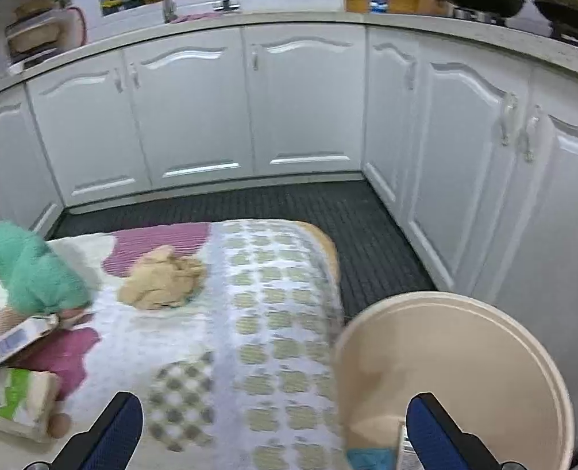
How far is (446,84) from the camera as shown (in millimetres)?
762

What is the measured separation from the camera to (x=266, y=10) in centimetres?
155.1

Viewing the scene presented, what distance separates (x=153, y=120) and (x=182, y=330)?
4.184ft

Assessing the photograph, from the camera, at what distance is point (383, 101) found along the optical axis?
1.192m

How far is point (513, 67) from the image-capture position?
0.506 metres

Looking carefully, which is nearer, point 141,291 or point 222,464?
point 222,464

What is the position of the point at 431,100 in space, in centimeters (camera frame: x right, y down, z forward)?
(38.0, -37.5, 85.8)

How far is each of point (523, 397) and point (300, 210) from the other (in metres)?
1.136

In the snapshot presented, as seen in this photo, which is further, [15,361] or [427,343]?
[427,343]

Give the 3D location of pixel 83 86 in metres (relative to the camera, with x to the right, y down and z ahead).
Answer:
(-0.792, -0.637, 1.161)

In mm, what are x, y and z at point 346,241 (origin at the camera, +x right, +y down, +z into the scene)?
(196, 18, 1213)

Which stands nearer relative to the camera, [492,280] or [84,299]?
[84,299]

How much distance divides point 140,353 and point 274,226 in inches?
7.35

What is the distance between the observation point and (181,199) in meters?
1.507

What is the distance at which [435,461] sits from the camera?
7.7 centimetres

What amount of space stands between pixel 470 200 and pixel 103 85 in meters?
1.320

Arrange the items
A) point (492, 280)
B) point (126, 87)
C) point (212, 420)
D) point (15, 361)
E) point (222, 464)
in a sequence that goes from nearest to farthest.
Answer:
point (222, 464)
point (212, 420)
point (15, 361)
point (492, 280)
point (126, 87)

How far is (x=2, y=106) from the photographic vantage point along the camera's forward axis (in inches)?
37.05

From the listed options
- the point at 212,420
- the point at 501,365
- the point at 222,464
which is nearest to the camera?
the point at 222,464

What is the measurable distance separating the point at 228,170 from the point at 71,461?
147.7 centimetres

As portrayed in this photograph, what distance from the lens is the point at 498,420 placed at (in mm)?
341

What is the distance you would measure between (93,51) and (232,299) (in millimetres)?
1325

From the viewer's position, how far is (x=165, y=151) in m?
1.398
